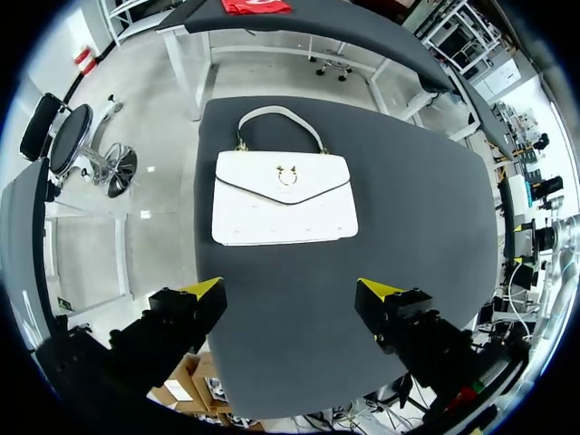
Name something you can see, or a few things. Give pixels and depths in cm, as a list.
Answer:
- bag (283, 198): 24.1 cm

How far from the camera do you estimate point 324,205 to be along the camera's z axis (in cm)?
26.0

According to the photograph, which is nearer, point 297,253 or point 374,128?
point 297,253

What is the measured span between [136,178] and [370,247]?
1.343 m

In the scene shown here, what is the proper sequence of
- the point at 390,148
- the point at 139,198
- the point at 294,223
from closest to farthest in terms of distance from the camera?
1. the point at 294,223
2. the point at 390,148
3. the point at 139,198

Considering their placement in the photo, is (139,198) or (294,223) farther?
(139,198)

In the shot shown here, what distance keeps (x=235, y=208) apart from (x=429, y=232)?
432mm

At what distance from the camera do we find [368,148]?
1.208 ft

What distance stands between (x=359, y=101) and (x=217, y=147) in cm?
154.0

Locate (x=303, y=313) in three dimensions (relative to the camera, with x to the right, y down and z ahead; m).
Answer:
(0.022, 0.163, 0.291)

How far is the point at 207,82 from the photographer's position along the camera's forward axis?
3.696 ft

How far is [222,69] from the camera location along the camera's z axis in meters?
1.174

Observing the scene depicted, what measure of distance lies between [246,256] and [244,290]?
5.4cm

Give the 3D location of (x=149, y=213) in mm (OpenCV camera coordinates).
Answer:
(-843, -11, 934)

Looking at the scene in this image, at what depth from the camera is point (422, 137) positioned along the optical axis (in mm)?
427

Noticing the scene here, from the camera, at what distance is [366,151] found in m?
0.365

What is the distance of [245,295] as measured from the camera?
277mm

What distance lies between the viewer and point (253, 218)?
0.235 meters
